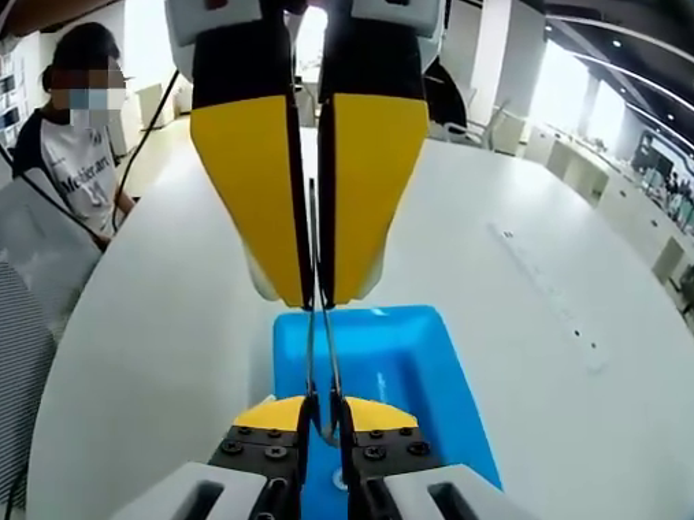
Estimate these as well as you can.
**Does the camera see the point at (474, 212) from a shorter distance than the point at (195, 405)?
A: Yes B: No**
B

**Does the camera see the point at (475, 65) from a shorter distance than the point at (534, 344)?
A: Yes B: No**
B

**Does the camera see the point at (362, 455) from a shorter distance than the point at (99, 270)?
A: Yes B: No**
A

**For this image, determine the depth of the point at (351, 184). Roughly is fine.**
6 cm

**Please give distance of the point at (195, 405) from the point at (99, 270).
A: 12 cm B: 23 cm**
B

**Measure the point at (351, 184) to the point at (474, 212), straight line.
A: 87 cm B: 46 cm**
B

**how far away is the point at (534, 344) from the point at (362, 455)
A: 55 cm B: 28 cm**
B

